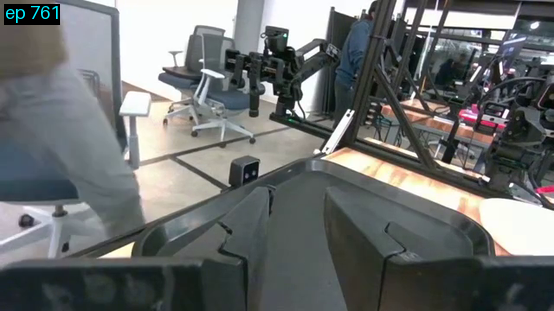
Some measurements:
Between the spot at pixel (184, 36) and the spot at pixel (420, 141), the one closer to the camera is the spot at pixel (420, 141).
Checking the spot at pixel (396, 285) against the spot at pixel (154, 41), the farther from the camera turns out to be the spot at pixel (154, 41).
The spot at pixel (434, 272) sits 45 millimeters from the camera.
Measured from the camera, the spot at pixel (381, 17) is 687 millimeters away.
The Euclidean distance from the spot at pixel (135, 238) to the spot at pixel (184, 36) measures 3838 millimeters.
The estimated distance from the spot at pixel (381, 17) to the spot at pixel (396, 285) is 767 millimeters.
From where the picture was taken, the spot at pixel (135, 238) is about 317 millimeters away.
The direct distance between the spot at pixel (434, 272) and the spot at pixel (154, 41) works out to 4019 millimeters.
